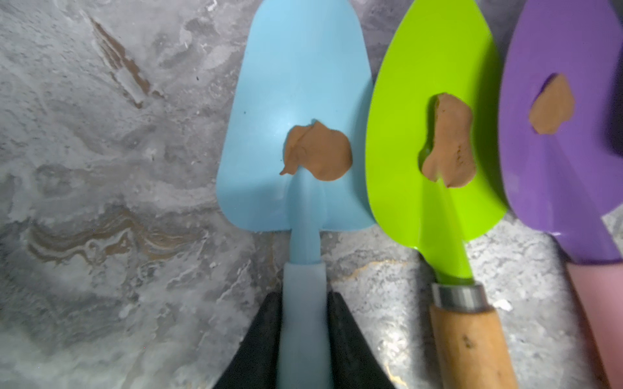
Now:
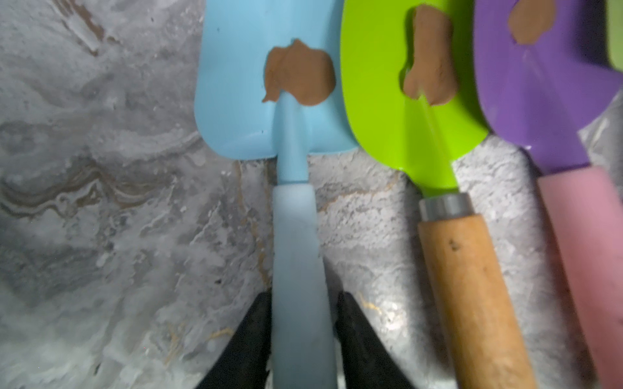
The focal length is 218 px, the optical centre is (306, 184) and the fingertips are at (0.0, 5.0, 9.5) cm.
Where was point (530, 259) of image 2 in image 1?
[560, 342]
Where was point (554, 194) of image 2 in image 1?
[586, 286]
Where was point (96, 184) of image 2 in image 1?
[127, 233]
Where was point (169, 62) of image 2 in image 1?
[210, 119]
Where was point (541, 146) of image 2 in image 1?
[566, 233]
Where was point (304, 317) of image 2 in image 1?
out of view
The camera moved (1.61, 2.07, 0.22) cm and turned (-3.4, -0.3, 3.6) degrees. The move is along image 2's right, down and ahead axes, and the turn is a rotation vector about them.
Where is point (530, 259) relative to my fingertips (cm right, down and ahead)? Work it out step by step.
Match in image 1: (560, 342)
Lens distortion: small, but non-square pixels can throw off triangulation
Depth ≈ 9.3 cm
Right of the camera ≈ 9.6 cm
Down from the camera ≈ 3.0 cm
From the fingertips = (right, down, depth) − fingertips = (9.6, 3.0, 9.3) − (0.0, 5.0, 9.5) = (9.6, -2.0, -0.2) cm
Between the fingers? no
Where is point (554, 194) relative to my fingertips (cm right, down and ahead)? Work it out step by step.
Match in image 1: (586, 286)
Lens distortion: small, but non-square pixels can throw off triangulation
Depth ≈ 8.5 cm
Right of the camera = (x − centre x) × depth / focal length = (554 − 306) × 8.5 / 218 = 9.7 cm
Down from the camera = (y − centre y) × depth / focal length = (194 − 184) × 8.5 / 218 = 0.4 cm
From the fingertips = (right, down, depth) − fingertips = (9.7, 0.4, 8.5) − (0.0, 5.0, 9.5) = (9.7, -4.6, -1.0) cm
Between the fingers? no
